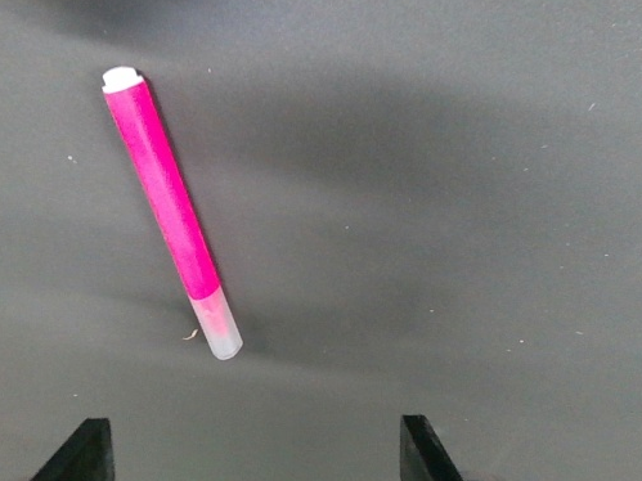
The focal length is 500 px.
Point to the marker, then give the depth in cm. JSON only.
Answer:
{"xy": [166, 212], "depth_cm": 19.6}

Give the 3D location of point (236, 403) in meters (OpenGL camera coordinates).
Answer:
(-0.046, -0.088, -0.263)

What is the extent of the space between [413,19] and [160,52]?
3.62 inches

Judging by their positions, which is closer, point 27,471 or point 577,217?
point 577,217

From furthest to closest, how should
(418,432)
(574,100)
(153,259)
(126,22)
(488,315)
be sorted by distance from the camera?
(488,315) → (153,259) → (574,100) → (126,22) → (418,432)

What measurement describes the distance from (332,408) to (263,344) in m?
0.057

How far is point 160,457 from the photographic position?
28.1 cm

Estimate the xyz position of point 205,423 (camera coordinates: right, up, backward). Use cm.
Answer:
(-6.4, -10.2, -26.9)

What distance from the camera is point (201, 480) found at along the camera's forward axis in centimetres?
29.2

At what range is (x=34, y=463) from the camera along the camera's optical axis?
28.0 centimetres

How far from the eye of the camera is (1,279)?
0.222 m

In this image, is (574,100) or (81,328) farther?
(81,328)

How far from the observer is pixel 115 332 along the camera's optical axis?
0.238 meters

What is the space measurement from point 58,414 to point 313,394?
14.2 centimetres

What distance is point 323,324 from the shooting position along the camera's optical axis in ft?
0.793

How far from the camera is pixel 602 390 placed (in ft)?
0.883

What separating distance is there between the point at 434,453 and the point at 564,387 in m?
0.176

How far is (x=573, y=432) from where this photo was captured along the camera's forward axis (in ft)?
0.929
